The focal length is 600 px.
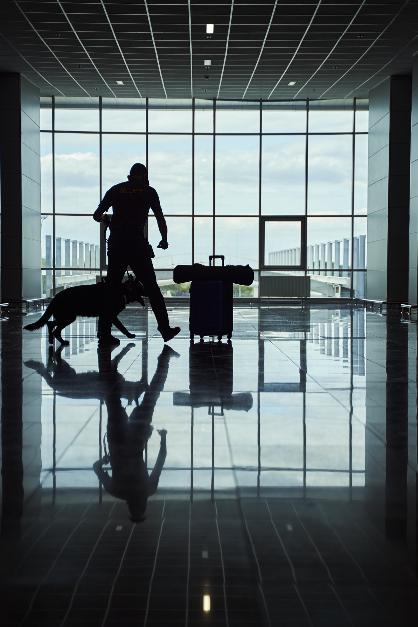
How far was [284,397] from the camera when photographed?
11.2ft

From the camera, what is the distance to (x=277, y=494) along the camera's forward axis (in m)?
1.88

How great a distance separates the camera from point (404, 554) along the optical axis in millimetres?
1478

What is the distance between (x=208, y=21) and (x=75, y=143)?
24.7 ft

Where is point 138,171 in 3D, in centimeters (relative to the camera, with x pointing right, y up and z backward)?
(-74, 148, -630)

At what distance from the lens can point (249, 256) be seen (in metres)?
18.1

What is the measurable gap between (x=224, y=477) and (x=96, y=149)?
1689 centimetres

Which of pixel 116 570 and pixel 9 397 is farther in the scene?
pixel 9 397

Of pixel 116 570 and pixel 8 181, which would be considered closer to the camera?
pixel 116 570

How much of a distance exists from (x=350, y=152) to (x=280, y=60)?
16.3 ft

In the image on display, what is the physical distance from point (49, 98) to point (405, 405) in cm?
1661

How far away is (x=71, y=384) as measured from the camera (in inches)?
153

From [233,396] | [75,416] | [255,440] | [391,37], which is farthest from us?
[391,37]

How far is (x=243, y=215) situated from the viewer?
18.0 meters

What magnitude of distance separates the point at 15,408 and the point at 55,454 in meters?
0.93

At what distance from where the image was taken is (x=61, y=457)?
225cm

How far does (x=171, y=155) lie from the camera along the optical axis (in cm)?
1783

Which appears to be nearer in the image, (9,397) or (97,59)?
(9,397)

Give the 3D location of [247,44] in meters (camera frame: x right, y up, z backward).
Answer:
(0.78, 5.49, -12.30)

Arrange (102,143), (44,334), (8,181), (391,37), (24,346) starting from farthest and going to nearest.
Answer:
(102,143), (8,181), (391,37), (44,334), (24,346)

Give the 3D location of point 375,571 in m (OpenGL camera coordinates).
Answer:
(0.38, -0.59, -1.39)

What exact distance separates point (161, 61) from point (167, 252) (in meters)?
5.94

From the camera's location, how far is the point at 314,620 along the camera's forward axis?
3.96 ft
